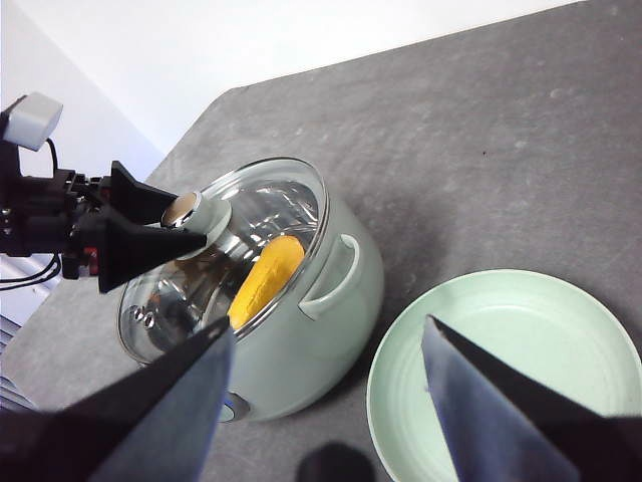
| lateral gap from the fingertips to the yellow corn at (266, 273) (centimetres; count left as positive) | +6.2 |
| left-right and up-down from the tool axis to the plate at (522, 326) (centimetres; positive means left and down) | [-15.7, +12.6] |
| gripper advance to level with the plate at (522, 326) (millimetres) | 201 |
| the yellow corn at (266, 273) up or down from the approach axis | down |
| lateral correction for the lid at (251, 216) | left |
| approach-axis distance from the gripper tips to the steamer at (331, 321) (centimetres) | 20.7 |
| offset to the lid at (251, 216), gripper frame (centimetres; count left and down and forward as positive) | [+8.7, +8.8, +37.1] |
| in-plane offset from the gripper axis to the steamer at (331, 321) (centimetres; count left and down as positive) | [-0.3, +12.5] |
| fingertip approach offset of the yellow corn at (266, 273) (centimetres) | 29.1 |
